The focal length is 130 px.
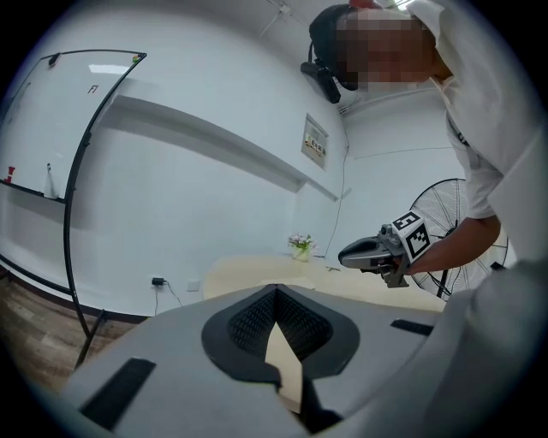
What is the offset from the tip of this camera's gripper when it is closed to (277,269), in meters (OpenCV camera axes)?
(0.007, 0.164, 0.430)

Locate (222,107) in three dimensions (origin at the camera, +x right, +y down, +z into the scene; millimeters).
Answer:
(-356, -765, 686)

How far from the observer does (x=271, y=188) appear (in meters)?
1.165

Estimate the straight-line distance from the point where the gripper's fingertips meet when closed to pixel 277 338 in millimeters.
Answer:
143

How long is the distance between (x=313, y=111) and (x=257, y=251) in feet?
5.667

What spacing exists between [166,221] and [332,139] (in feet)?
6.643

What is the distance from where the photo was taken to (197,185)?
0.796 meters

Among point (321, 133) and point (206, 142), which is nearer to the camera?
point (206, 142)

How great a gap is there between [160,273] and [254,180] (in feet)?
3.277

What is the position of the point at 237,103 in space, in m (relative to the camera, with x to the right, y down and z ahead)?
(-0.270, -0.847, 0.746)

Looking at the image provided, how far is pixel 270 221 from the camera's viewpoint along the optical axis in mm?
1187

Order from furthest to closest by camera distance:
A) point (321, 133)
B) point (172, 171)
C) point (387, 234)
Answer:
point (321, 133)
point (172, 171)
point (387, 234)

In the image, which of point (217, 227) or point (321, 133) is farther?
point (321, 133)

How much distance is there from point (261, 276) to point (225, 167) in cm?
83.0

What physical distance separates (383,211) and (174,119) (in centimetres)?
209.0

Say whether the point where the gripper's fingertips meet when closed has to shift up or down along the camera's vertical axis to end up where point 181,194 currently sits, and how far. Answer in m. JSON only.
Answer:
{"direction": "up", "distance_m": 0.215}

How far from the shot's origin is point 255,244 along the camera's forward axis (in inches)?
43.64

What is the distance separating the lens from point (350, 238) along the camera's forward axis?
146.0cm

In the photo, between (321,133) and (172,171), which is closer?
(172,171)

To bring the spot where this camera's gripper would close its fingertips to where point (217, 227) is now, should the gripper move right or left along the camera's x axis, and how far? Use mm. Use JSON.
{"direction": "left", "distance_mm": 427}

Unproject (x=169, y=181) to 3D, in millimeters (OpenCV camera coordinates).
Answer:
(-677, -241, 683)

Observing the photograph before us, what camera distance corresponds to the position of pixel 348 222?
59.64 inches

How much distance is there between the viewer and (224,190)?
91.7 centimetres

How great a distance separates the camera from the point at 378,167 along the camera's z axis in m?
1.327

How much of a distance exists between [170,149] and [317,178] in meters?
1.319

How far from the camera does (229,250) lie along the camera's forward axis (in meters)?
0.964

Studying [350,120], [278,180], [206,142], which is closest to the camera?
[206,142]
